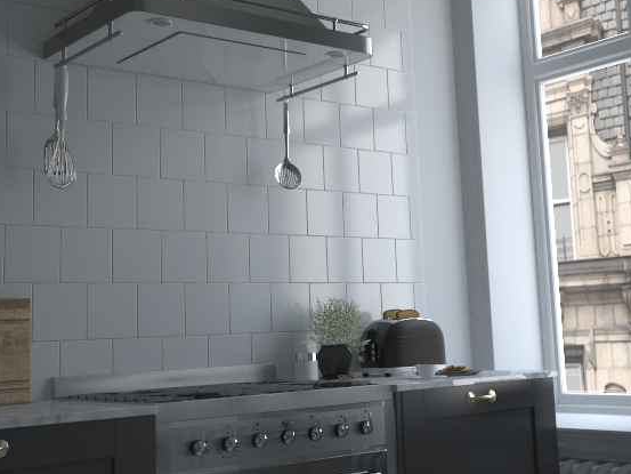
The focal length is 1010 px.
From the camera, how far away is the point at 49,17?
3082mm

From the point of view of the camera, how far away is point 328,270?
365 cm

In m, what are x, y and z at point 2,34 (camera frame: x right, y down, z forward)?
(-0.92, -0.60, 2.99)

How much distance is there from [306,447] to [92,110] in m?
1.22

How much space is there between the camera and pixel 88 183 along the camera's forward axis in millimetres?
3111

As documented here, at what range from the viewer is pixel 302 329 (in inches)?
140

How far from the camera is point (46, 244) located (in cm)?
301

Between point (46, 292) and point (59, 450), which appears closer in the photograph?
point (59, 450)

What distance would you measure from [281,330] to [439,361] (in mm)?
582

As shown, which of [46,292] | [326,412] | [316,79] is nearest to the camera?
[326,412]

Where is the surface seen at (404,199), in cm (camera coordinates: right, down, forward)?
(35, -15, 391)

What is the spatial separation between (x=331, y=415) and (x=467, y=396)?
1.72ft

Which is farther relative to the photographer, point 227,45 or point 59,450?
point 227,45

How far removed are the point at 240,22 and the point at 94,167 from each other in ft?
2.24

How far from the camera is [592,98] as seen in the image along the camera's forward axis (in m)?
4.05

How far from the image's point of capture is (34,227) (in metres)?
3.00

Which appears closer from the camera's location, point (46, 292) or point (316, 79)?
point (46, 292)

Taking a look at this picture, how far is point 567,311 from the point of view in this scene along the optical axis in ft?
13.6

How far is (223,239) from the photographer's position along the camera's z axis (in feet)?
11.1

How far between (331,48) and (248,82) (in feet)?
1.56

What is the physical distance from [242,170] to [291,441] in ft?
3.54

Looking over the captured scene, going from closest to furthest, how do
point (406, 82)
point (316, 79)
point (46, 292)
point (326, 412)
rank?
point (326, 412)
point (46, 292)
point (316, 79)
point (406, 82)

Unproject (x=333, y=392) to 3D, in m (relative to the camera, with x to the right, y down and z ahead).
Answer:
(0.05, 0.43, 2.84)
